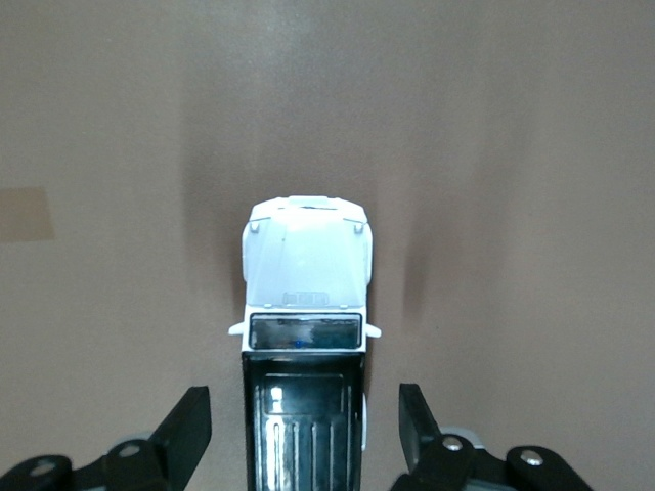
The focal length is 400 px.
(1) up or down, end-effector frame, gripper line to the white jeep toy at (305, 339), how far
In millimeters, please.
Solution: up by 32 mm
